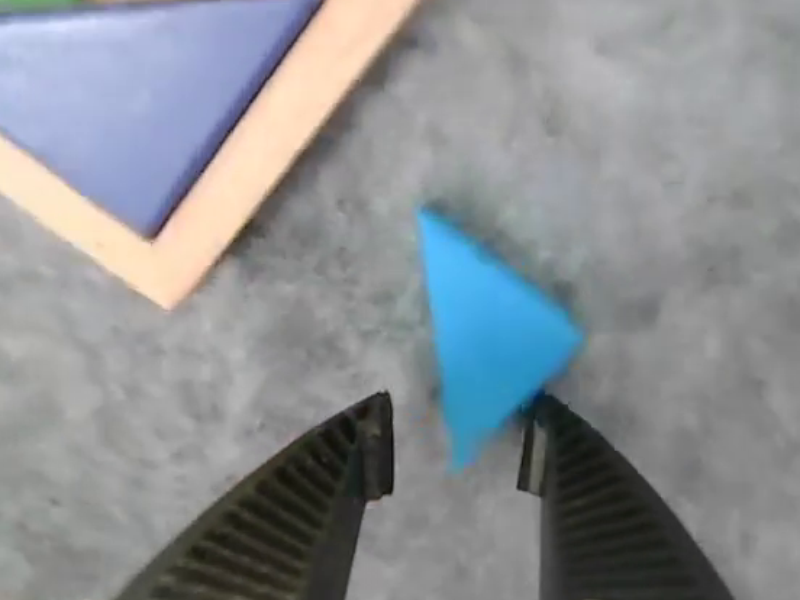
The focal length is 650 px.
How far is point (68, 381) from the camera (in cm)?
13.0
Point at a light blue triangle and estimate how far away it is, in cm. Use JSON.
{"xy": [505, 339], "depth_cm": 10.9}
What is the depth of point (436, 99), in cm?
10.3
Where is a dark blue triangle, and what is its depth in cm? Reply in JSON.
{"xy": [121, 94], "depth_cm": 9.6}
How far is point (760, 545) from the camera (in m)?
0.136
